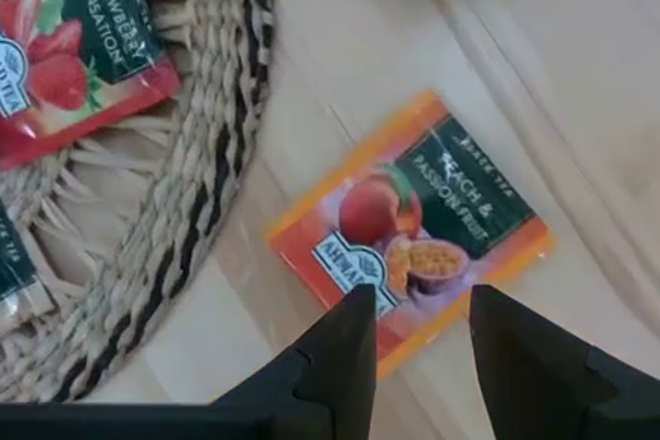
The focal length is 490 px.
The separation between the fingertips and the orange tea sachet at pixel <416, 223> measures 58 millimetres.
